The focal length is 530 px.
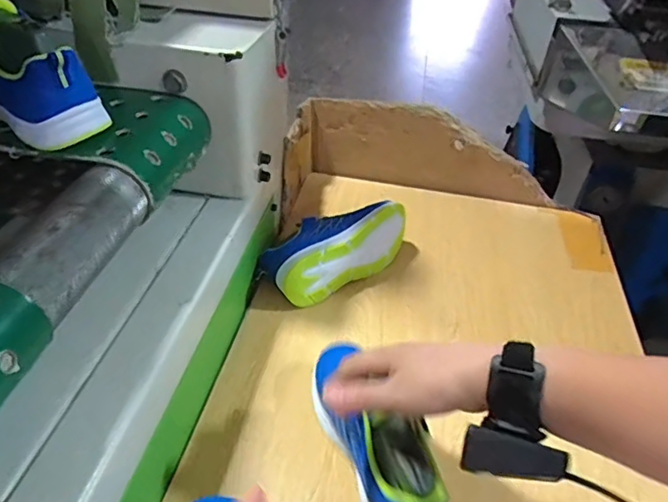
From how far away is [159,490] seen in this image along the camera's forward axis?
460mm

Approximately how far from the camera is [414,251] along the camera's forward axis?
74.9 cm

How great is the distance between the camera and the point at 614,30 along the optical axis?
0.880m

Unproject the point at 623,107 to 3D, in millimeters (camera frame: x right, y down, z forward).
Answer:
(464, -230, 855)

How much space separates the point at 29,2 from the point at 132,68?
4.67 inches

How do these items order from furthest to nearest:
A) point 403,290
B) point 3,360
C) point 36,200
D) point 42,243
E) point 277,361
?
1. point 403,290
2. point 277,361
3. point 36,200
4. point 42,243
5. point 3,360

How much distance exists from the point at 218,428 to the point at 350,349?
0.151 metres

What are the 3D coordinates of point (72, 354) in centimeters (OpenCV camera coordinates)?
(-21.2, 8.4, 43.2)

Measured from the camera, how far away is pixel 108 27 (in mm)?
510

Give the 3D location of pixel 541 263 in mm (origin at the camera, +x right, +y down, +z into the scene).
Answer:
(292, 17, 750)

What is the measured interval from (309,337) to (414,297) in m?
0.149

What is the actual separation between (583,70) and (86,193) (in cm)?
79.7

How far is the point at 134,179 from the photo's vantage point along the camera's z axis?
428mm

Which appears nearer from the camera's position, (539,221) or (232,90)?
(232,90)

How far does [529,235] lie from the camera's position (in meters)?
0.789

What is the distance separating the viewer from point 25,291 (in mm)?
320

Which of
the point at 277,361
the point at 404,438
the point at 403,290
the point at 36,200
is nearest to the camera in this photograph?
the point at 404,438

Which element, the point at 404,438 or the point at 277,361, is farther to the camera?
the point at 277,361

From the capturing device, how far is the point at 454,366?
0.393m

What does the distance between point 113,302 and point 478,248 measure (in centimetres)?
50.1

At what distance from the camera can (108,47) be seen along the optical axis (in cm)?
51.5

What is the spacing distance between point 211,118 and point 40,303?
285mm

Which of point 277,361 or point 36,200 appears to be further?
point 277,361
